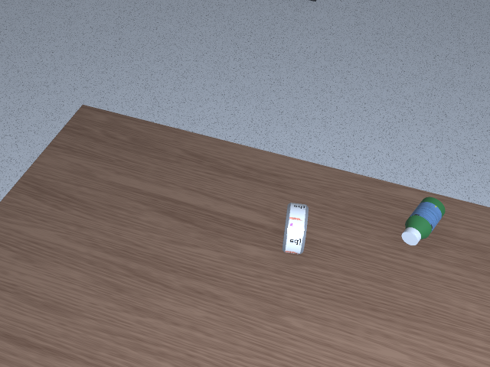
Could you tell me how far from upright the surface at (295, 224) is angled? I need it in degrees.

60

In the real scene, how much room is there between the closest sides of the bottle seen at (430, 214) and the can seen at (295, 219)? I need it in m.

0.168

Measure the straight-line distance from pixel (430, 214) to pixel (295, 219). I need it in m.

0.251

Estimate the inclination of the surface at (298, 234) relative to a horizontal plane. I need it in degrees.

51

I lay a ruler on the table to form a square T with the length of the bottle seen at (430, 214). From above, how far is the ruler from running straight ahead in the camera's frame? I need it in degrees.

52

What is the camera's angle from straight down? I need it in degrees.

43

